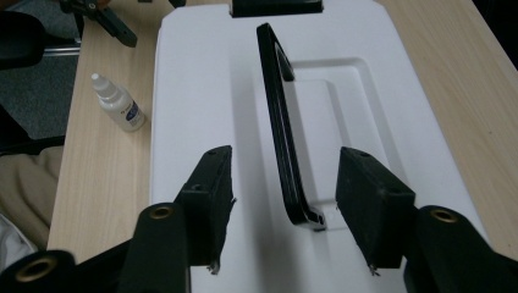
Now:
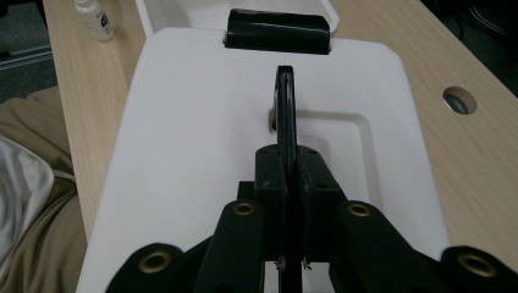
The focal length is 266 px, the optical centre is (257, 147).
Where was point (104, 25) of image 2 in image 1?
[130, 118]
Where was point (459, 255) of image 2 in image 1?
on the gripper
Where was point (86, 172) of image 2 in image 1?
out of view
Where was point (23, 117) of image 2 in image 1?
[25, 186]
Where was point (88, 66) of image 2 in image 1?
[100, 164]
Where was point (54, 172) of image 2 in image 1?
hidden
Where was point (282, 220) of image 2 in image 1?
on the gripper
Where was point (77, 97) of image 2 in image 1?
[74, 209]
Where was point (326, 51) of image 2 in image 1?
moved
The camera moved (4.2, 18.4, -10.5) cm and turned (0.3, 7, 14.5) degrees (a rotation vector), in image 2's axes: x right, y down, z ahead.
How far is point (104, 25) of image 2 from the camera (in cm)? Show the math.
Match in image 1: (130, 118)
Lens distortion: small
Corrected for the turn = (130, 118) rotated by (-0.3, -7, -14.5) degrees = (84, 157)
Disparity in y = 157 − 25 = 132 px
Pixels from centre = 157 − 147 = 10 px
Depth = (focal length × move down − pixels from centre × move ahead) ÷ disparity = (266 × 18.4 − 10 × (-10.5)) ÷ 132 = (4894.4 − (-105)) ÷ 132 = 4999.4 ÷ 132 = 37.9 cm
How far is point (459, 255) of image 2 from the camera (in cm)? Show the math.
Match in image 1: it moves with the camera, so can't triangulate
Depth ≈ 5.6 cm
